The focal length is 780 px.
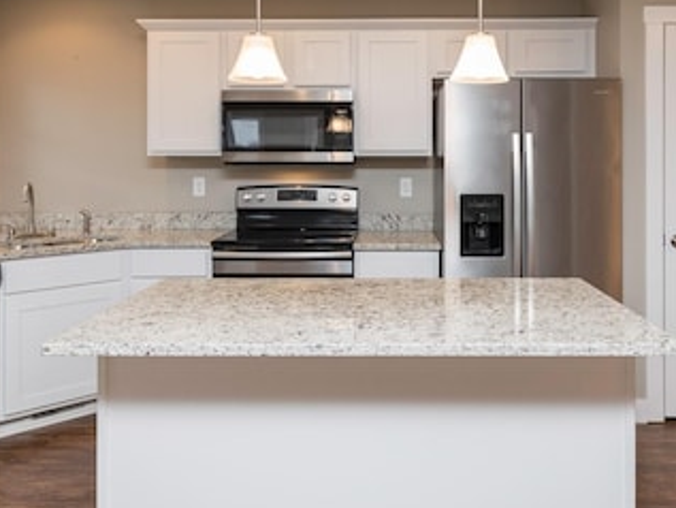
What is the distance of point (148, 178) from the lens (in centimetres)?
494

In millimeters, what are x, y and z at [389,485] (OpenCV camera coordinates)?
(142, 624, 2149)

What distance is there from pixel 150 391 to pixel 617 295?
2.65 m

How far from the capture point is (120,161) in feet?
16.2

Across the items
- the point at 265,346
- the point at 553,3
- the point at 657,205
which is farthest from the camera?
the point at 553,3

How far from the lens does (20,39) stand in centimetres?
489

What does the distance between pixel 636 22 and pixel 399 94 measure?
1.33 m

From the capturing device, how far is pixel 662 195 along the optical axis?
3917 mm

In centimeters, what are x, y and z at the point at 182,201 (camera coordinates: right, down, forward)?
(-96, -33, 494)

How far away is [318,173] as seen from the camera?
15.9 ft

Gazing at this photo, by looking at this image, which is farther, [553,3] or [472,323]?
[553,3]

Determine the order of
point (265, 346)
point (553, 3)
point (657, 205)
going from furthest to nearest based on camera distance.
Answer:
point (553, 3) → point (657, 205) → point (265, 346)

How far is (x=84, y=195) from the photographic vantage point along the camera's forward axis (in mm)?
4970

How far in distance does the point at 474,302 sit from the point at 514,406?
0.35 metres

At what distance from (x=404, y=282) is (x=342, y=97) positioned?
1911 millimetres

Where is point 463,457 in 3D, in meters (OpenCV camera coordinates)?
(0.34, 0.55, 2.13)

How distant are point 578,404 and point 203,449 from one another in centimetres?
102

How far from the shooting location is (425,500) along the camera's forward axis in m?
2.15

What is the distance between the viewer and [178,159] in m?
4.90

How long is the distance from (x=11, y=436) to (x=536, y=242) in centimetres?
276

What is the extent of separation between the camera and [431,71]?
4400 mm

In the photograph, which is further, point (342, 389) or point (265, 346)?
point (342, 389)

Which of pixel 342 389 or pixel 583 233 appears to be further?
pixel 583 233
